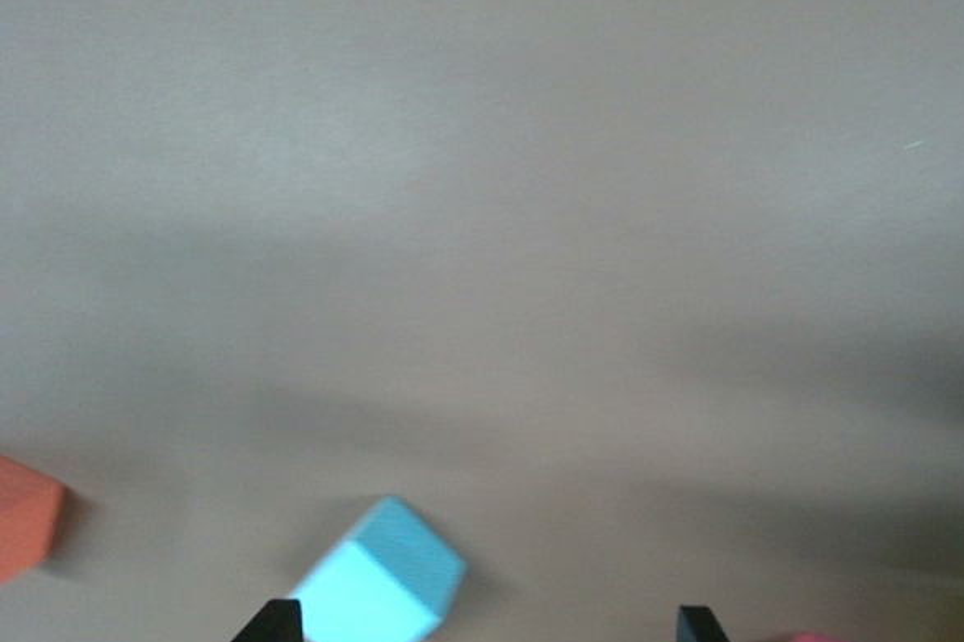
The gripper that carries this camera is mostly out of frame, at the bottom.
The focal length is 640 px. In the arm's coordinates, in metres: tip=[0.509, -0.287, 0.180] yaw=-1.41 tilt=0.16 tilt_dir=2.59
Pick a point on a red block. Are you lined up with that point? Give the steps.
Red block: pixel (30, 496)
Where the gripper would land: (548, 440)
Offset right in the picture ≈ -0.301 m
Offset up in the picture ≈ -0.032 m
Picture right, in the arm's axes = (cos(yaw), sin(yaw)) = (cos(-1.41), sin(-1.41)) = (0.160, -0.987)
Picture up, in the arm's axes = (-sin(yaw), cos(yaw)) = (0.987, 0.160)
Move = offset right × picture right + offset up × picture up = -0.301 × (0.160, -0.987) + (-0.032) × (0.987, 0.160) = (-0.080, 0.292) m
New position = tip + move = (0.509, -0.287) + (-0.080, 0.292) = (0.429, 0.005) m
Distance to move = √((-0.080)² + 0.292²) = 0.303 m
Lined up (within 0.02 m)? 0.303 ≥ 0.02, so no
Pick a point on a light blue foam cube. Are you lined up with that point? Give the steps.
Light blue foam cube: pixel (373, 596)
Where the gripper would land: (548, 440)
Offset right in the picture ≈ -0.082 m
Offset up in the picture ≈ -0.065 m
Picture right, in the arm's axes = (cos(yaw), sin(yaw)) = (cos(-1.41), sin(-1.41)) = (0.160, -0.987)
Picture up, in the arm's axes = (-sin(yaw), cos(yaw)) = (0.987, 0.160)
Move = offset right × picture right + offset up × picture up = -0.082 × (0.160, -0.987) + (-0.065) × (0.987, 0.160) = (-0.077, 0.071) m
New position = tip + move = (0.509, -0.287) + (-0.077, 0.071) = (0.432, -0.216) m
Distance to move = √((-0.077)² + 0.071²) = 0.105 m
Lined up (within 0.02 m)? 0.105 ≥ 0.02, so no
